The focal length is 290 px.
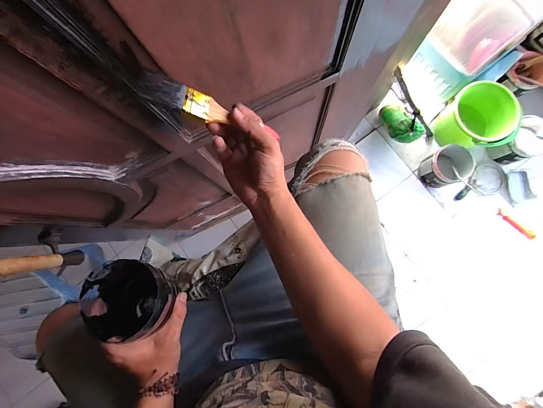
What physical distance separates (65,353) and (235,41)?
49.9 cm

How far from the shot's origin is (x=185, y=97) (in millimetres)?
311

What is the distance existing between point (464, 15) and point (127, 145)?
1587 mm

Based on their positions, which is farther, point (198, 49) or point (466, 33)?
point (466, 33)

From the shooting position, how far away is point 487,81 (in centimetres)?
145.4

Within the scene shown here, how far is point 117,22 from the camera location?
0.793ft

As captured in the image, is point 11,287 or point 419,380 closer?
point 419,380

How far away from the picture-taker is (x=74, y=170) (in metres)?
0.413

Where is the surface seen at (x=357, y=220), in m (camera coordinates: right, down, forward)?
(0.121, 0.023, 0.410)

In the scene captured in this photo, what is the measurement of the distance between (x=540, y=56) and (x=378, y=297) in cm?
184.3

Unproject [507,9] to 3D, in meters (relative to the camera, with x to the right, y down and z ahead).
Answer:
(0.973, -0.802, 1.201)

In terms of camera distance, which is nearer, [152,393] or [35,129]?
[35,129]

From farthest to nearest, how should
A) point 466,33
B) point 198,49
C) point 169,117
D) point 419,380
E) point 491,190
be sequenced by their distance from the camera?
1. point 491,190
2. point 466,33
3. point 169,117
4. point 198,49
5. point 419,380

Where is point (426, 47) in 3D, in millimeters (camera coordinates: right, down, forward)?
(805, -810, 1509)

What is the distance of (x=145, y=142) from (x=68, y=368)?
35.3cm

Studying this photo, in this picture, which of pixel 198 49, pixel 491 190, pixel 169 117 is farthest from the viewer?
pixel 491 190

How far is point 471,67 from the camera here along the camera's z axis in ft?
4.512

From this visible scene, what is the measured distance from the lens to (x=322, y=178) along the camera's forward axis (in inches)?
17.47

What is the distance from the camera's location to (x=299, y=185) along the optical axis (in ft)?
1.517

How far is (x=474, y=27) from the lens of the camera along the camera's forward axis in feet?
4.301

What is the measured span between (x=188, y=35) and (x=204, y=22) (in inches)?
0.75

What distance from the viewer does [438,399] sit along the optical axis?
0.609 feet

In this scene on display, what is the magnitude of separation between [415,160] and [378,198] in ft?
0.915
